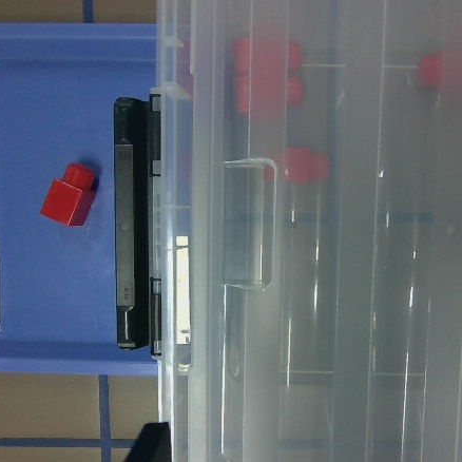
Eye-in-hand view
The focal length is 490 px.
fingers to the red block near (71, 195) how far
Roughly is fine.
0.38 m
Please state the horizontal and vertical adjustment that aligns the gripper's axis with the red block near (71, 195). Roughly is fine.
0.21 m to the left / 0.08 m up
